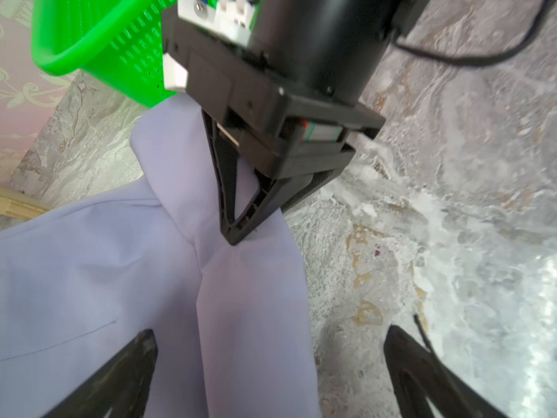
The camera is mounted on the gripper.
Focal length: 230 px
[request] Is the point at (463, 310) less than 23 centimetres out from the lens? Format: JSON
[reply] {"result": true}
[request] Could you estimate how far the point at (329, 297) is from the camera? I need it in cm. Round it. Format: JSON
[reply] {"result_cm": 15}
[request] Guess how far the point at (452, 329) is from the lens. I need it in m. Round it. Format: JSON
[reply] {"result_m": 0.13}
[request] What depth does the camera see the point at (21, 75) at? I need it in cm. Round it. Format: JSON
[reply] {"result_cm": 34}
